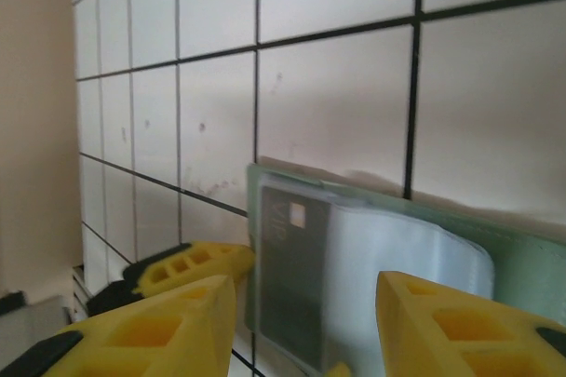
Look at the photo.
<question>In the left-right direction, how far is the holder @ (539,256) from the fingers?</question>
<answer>0.072 metres to the right</answer>
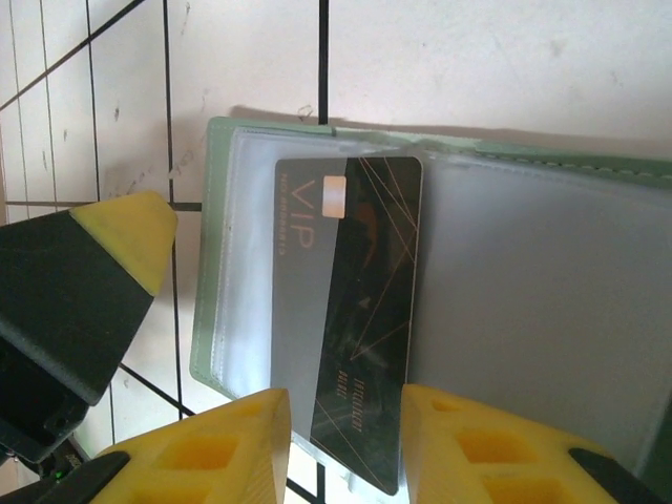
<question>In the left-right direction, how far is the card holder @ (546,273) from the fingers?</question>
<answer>0.041 metres to the right</answer>
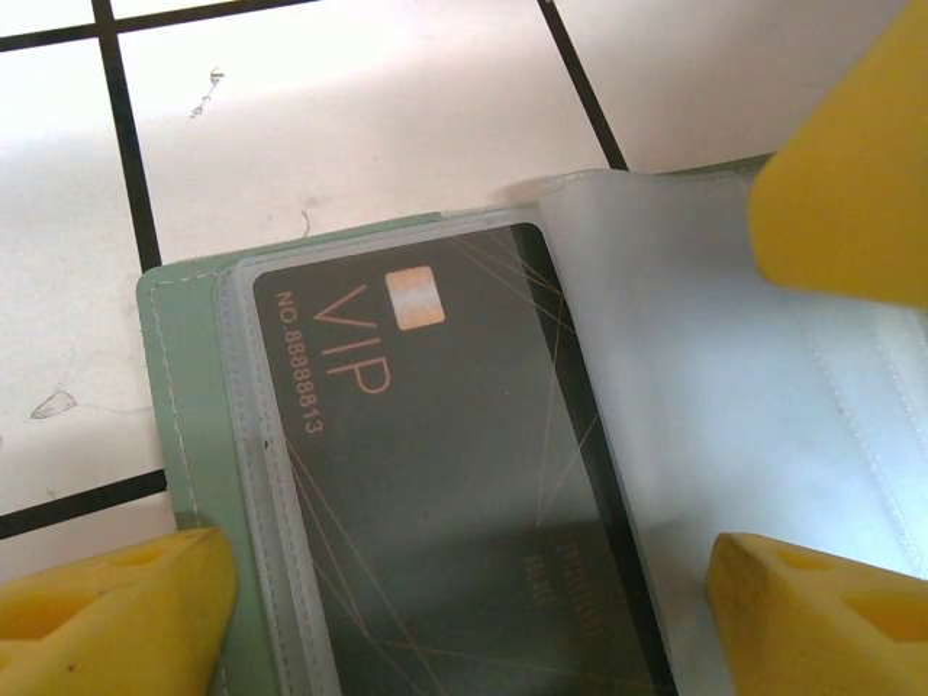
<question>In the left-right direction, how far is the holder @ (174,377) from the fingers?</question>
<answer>0.053 metres to the left</answer>
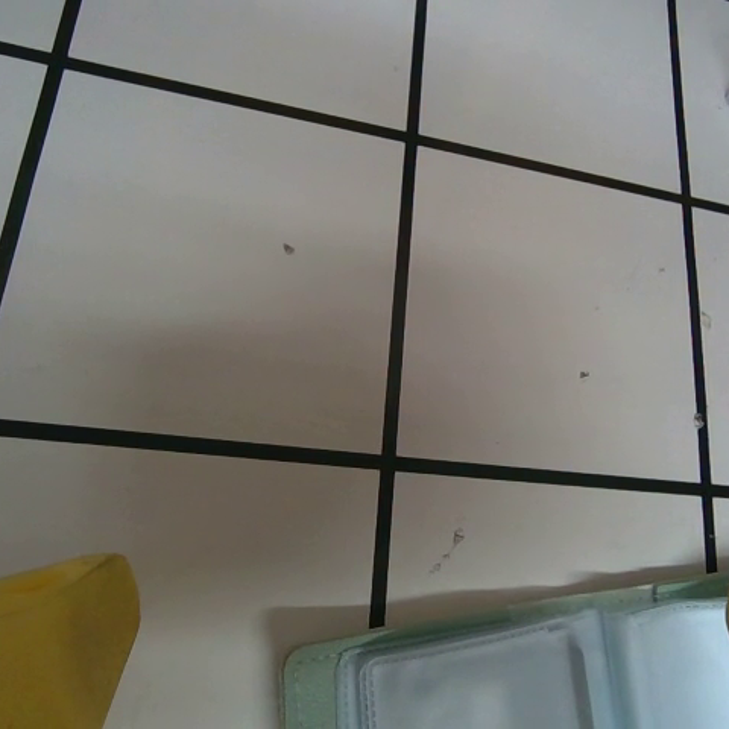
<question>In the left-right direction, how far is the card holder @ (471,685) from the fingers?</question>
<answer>0.010 metres to the right</answer>
